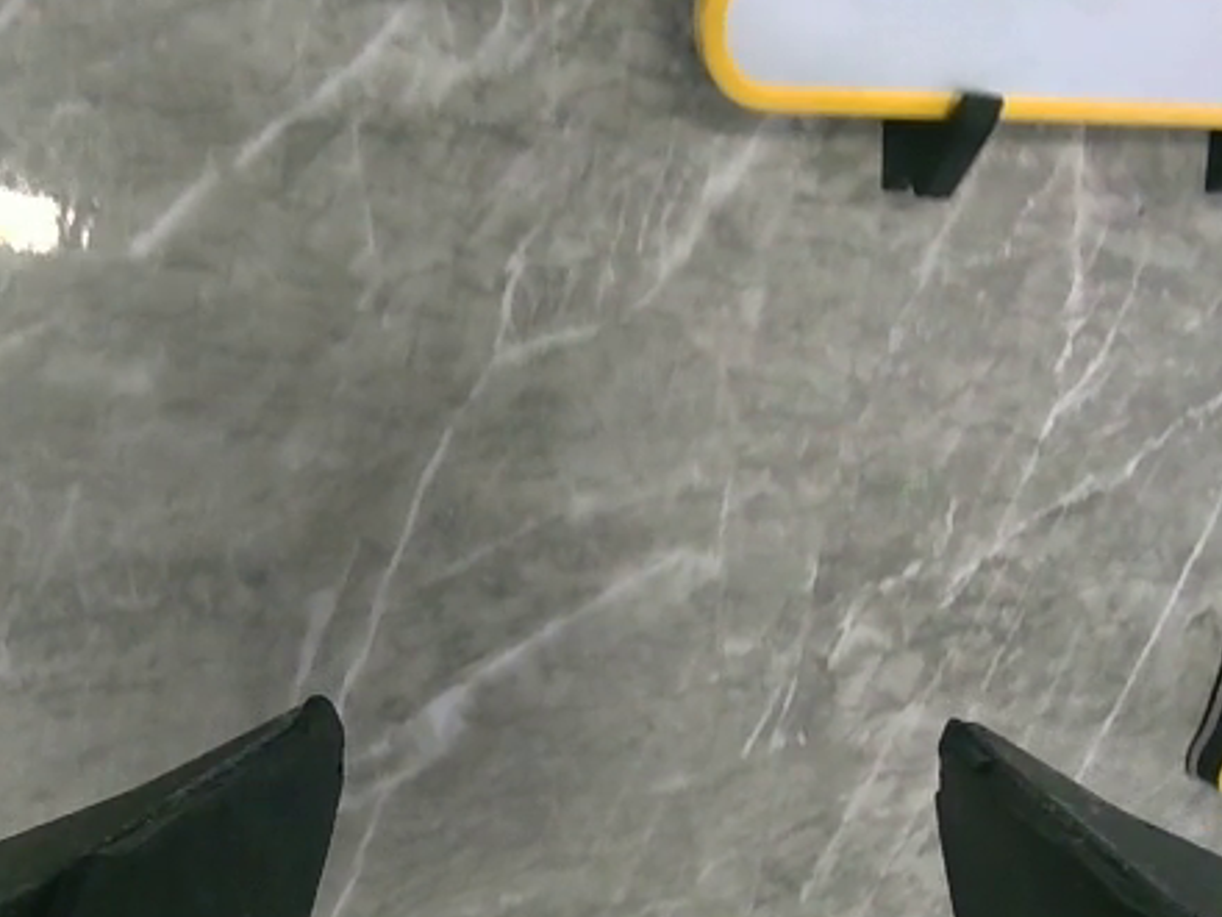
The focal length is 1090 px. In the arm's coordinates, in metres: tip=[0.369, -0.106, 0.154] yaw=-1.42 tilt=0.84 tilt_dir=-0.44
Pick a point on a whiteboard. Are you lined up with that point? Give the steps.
Whiteboard: pixel (1142, 31)
Where the gripper would land if lowered straight down: (358, 575)
Gap right in the image ≈ 0.209 m
Gap up in the image ≈ 0.143 m
Image right, in the arm's axes = (cos(yaw), sin(yaw)) = (cos(-1.42), sin(-1.42)) = (0.150, -0.989)
Image up, in the arm's axes = (-sin(yaw), cos(yaw)) = (0.989, 0.150)
Move = gap right × image right + gap up × image up = 0.209 × (0.150, -0.989) + 0.143 × (0.989, 0.150) = (0.173, -0.185) m
New position = tip + move = (0.369, -0.106) + (0.173, -0.185) = (0.542, -0.291) m
Distance to move = √(0.173² + (-0.185)²) = 0.253 m
Lined up (within 0.02 m)? 0.253 ≥ 0.02, so no
